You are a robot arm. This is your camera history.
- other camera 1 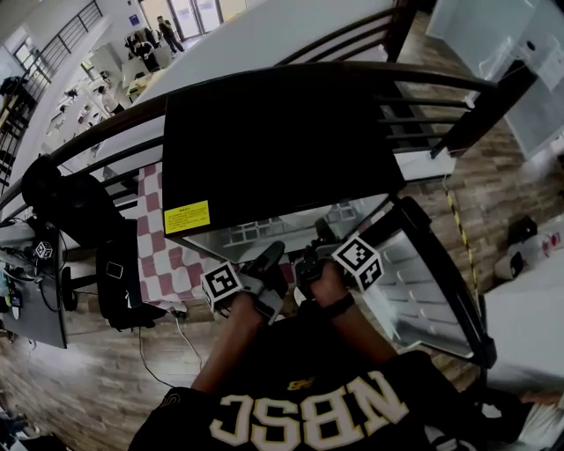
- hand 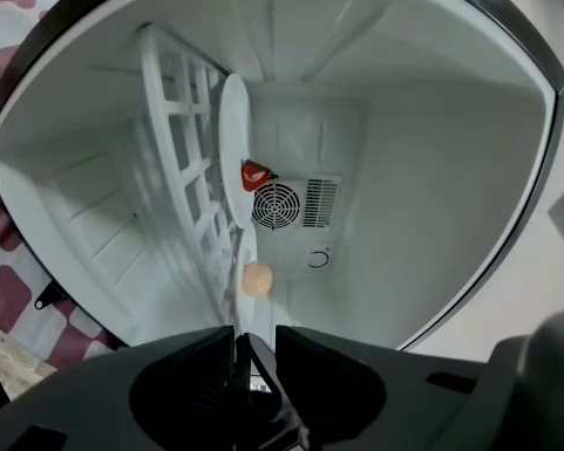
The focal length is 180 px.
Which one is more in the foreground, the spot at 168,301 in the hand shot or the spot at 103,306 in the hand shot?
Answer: the spot at 103,306 in the hand shot
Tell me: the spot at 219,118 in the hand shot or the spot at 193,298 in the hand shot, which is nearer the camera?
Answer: the spot at 219,118 in the hand shot
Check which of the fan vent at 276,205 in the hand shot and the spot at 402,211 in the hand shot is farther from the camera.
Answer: the fan vent at 276,205 in the hand shot
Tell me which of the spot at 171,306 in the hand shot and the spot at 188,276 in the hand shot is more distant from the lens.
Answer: the spot at 188,276 in the hand shot
